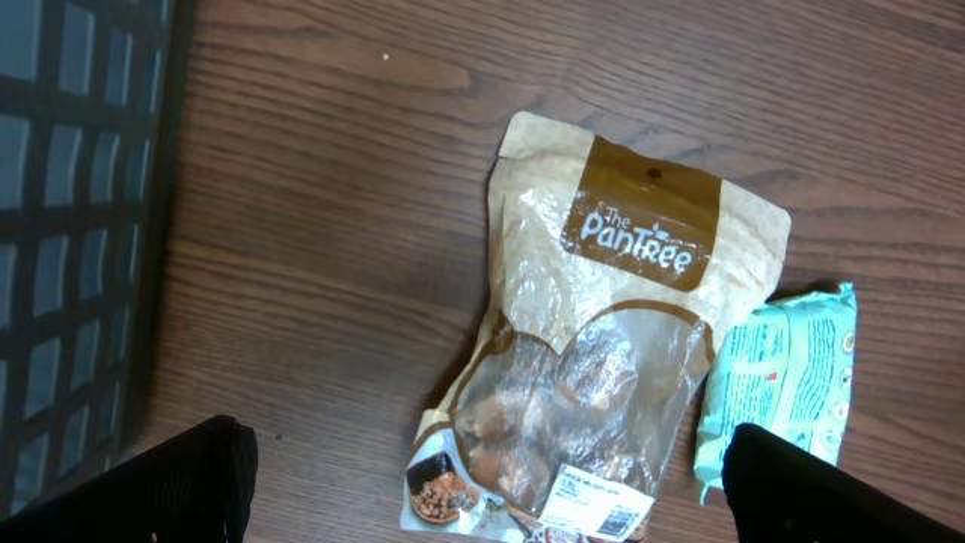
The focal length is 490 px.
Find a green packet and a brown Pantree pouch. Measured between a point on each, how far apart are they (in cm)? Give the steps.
Green packet: at (778, 382), depth ≈ 25.7 cm
Brown Pantree pouch: at (638, 246), depth ≈ 23.5 cm
Offset in the image plane ≈ 10.8 cm
Depth offset = 25.7 - 23.5 = 2.2 cm
Distance = sqrt(offset in the image plane^2 + depth offset^2) = sqrt(10.8^2 + 2.2^2) = 11.0 cm
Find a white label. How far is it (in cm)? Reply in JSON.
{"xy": [594, 507], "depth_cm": 25.0}
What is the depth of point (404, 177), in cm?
25.6
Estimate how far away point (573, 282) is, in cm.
24.0
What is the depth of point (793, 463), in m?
0.076
